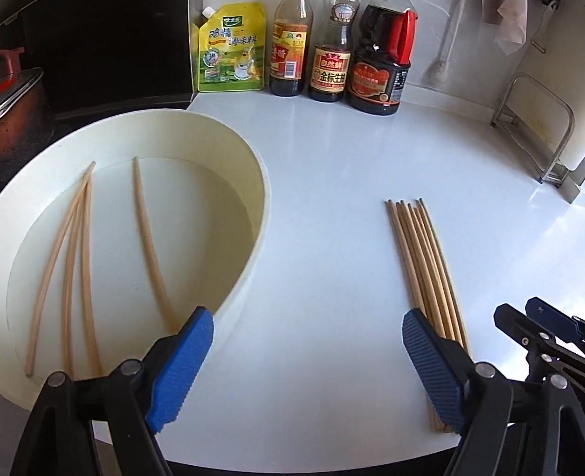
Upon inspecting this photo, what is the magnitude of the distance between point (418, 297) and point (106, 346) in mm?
251

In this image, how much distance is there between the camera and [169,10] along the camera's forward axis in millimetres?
316

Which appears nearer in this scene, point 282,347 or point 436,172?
point 282,347

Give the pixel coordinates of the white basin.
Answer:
[258, 220]

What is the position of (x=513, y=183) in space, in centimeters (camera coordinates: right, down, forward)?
(37.5, -9.2, 37.2)

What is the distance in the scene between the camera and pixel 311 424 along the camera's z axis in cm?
16.3

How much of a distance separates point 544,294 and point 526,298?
3.9cm

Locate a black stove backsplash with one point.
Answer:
[113,24]

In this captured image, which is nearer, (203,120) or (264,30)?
(203,120)

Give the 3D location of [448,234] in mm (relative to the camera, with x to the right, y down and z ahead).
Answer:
(172, -4, 283)

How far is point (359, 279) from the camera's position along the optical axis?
0.241 m

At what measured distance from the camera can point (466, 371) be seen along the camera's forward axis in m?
0.068

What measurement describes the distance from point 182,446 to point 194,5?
0.567 metres

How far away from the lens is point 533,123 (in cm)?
39.5

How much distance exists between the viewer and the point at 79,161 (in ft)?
0.821

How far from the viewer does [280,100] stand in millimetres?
456

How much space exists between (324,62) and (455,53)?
0.291m

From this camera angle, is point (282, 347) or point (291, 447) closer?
point (291, 447)

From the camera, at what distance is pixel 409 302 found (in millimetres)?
228
